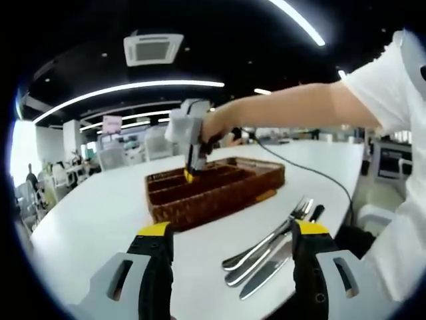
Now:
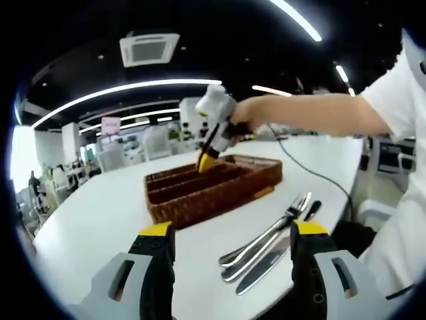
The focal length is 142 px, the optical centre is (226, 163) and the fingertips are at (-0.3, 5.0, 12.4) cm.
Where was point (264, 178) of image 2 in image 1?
[266, 181]
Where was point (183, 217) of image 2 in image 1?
[185, 218]
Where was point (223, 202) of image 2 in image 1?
[227, 204]
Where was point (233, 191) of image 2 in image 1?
[237, 193]
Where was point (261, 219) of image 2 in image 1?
[264, 223]
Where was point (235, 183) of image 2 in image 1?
[239, 185]
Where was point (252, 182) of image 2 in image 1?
[254, 185]
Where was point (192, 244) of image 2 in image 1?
[194, 247]
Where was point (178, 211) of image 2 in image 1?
[180, 213]
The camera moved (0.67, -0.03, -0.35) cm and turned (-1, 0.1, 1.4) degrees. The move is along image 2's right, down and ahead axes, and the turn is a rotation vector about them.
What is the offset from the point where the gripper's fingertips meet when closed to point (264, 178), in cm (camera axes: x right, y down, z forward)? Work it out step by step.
Match in image 1: (266, 181)
Lens distortion: small
Corrected for the turn = (266, 181) rotated by (1, -0.1, -1.4) degrees = (266, 178)
Disparity in x = 266 - 264 = 2 px, too small to triangulate
Depth by eye ≈ 33.0 cm
Right of the camera ≈ 9.0 cm
Down from the camera ≈ 3.5 cm
From the fingertips = (right, down, depth) - fingertips = (9.0, 3.5, 33.0) - (-0.3, 5.0, 12.4) = (9.3, -1.5, 20.6) cm
Between the fingers? no
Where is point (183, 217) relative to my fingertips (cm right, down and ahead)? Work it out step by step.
Match in image 1: (185, 218)
Lens distortion: small
Corrected for the turn = (185, 218) rotated by (1, -0.1, -1.4) degrees = (186, 216)
Disparity in x = 186 - 183 = 3 px, too small to triangulate
Depth by eye ≈ 22.5 cm
Right of the camera ≈ -7.6 cm
Down from the camera ≈ 9.2 cm
From the fingertips = (right, down, depth) - fingertips = (-7.6, 9.2, 22.5) - (-0.3, 5.0, 12.4) = (-7.3, 4.2, 10.1) cm
Between the fingers? no
